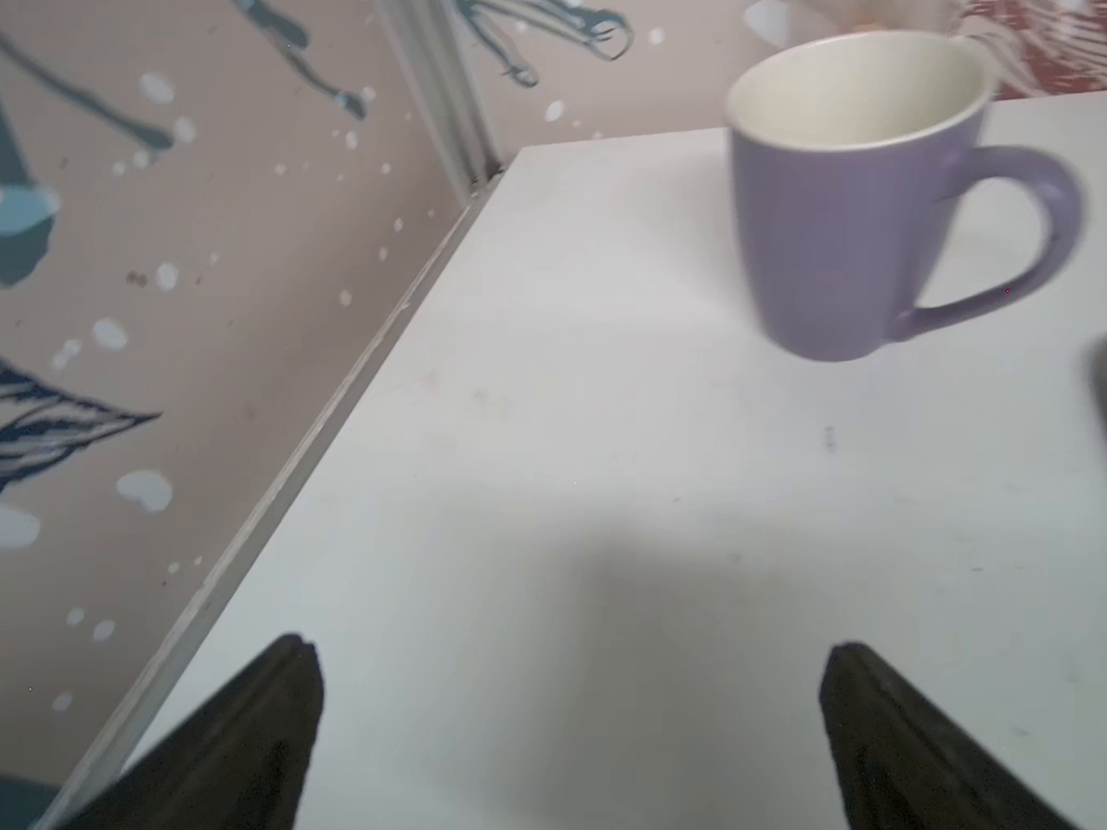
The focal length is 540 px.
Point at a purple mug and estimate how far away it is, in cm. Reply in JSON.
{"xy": [855, 117], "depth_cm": 21.9}
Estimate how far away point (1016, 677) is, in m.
0.153
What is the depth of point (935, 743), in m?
0.071
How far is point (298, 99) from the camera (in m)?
0.348
